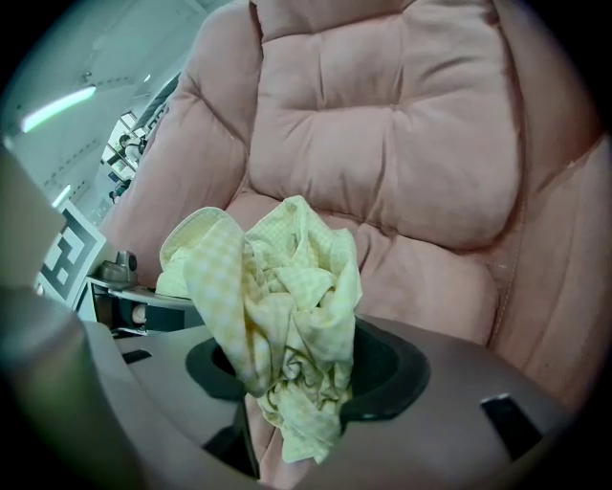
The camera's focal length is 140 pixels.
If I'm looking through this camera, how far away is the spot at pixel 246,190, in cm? 25.2
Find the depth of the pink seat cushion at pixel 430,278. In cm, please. 9.3
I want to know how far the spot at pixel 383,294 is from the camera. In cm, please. 11.0
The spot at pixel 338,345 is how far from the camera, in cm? 7.1
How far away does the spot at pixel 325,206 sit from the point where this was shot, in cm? 17.6
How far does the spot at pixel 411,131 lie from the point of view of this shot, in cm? 8.7
